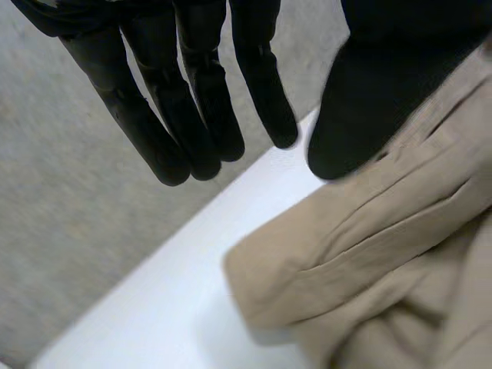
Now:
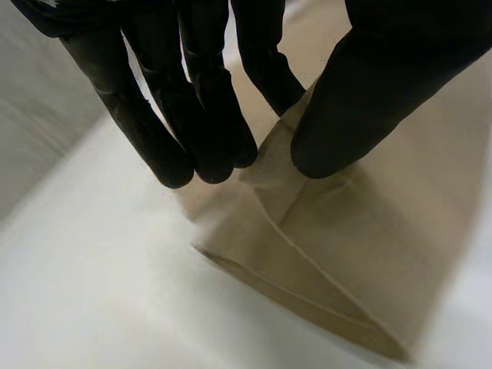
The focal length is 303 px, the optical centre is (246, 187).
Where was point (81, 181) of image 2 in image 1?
[240, 215]
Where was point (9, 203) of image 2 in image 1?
[177, 221]
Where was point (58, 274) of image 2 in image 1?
[226, 294]
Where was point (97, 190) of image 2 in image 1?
[257, 226]
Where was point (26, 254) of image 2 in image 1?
[194, 269]
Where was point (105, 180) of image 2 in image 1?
[265, 218]
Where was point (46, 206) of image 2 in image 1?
[208, 230]
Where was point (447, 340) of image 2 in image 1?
out of view
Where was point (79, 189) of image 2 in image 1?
[239, 221]
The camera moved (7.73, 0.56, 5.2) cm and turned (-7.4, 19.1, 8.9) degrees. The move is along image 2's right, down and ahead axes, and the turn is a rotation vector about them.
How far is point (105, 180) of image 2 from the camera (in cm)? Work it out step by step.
Same point in image 1: (265, 218)
Lens distortion: small
Corrected for the turn = (265, 218) rotated by (7.4, -19.1, -8.9) degrees = (164, 184)
Parallax in x = 164 - 105 = 59 px
Pixels from centre = 164 - 246 = -82 px
Depth = (focal length * move right - pixels from centre * move ahead) / parallax = (303 * 7.73 - (-82) * 5.2) / 59 = (2342.19 - (-426.4)) / 59 = 2768.59 / 59 = 46.9 cm
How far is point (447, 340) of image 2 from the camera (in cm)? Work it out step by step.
Same point in image 1: out of view, so can't triangulate
Depth by eye ~ 14.6 cm
